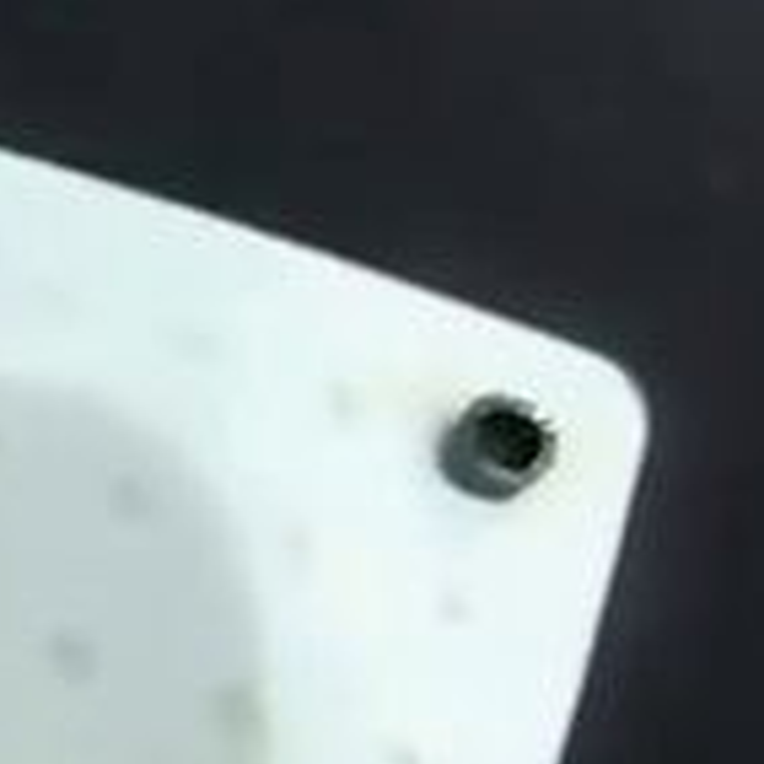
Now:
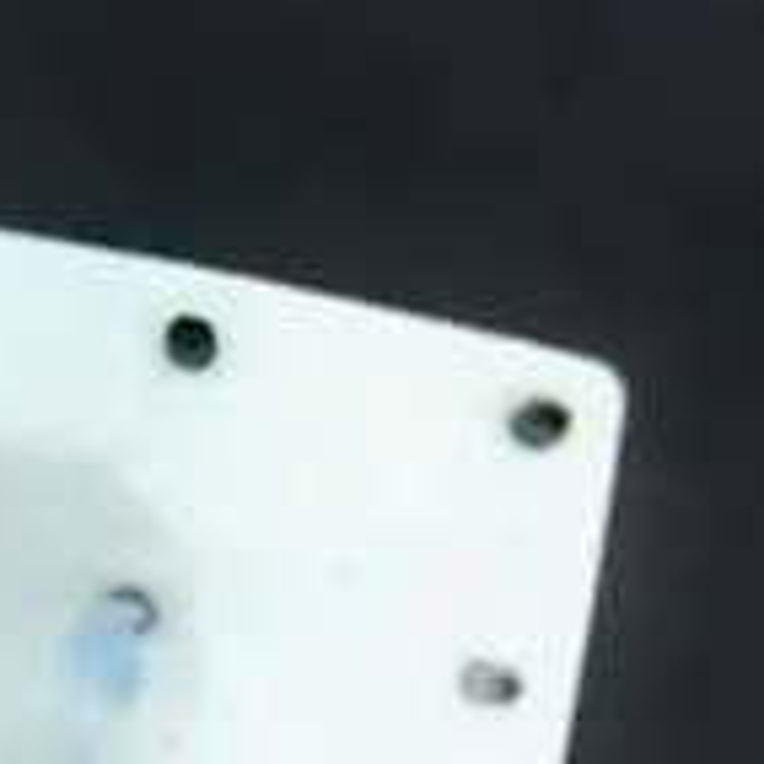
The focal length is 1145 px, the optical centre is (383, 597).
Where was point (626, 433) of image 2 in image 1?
[641, 473]
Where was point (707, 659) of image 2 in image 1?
out of view
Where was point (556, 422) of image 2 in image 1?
[529, 445]
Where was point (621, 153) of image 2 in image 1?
[651, 53]
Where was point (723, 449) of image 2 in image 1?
out of view
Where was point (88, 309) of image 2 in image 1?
out of view
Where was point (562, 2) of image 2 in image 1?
out of view
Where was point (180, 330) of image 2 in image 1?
out of view
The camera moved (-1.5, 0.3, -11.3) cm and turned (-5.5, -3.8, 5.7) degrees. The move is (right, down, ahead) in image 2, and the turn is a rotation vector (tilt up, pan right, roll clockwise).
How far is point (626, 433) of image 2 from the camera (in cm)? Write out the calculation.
Match in image 1: (641, 473)
Lens distortion: small
Without the rotation = (641, 473) rotated by (5.5, 3.8, -5.7) degrees = (707, 327)
Disparity in y = 327 - 433 = -106 px
Pixels from centre = 327 - 597 = -270 px
Depth = (focal length * move down - pixels from centre * move ahead) / disparity = (1145 * 0.3 - (-270) * (-11.3)) / (-106) = (343.5 - 3051) / (-106) = -2707.5 / (-106) = 25.5 cm
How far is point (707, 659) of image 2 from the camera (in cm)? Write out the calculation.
Match in image 1: out of view, so can't triangulate
Depth by eye: about 26.0 cm
